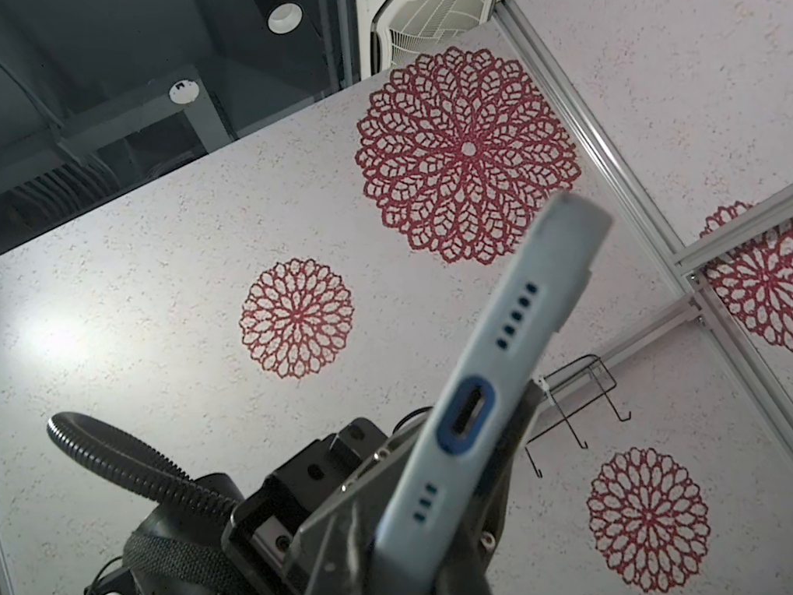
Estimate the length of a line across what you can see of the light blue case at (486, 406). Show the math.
True size ≈ 1.0 cm
Opposite edges: (445, 385), (509, 418)
Apparent size = √((509 - 445)² + (418 - 385)²) = 72 px
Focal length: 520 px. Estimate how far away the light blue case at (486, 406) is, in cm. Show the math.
Distance = focal length · true size / apparent size = 520 · 1.0 / 72 = 7.2 cm
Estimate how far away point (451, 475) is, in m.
0.079
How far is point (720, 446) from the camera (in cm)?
75.2
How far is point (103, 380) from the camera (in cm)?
74.6
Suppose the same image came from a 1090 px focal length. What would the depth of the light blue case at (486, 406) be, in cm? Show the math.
Distance = focal length · true size / apparent size = 1090 · 1.0 / 72 = 15.1 cm
